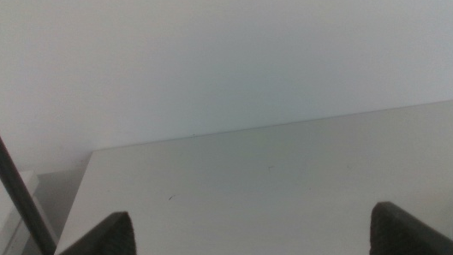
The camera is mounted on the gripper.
**You're trying to reach the thin dark rod at (8, 183). Move left or right?**
left

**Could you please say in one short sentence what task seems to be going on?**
No clear task can be seen, as the gripper is just facing a bare, pale surface.

**how far do the fingers have to go forward to get to the thin dark rod at (8, 183)
Roughly is fine.**
285 millimetres

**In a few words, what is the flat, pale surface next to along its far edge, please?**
A plain, pale wall

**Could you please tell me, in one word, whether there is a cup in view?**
No

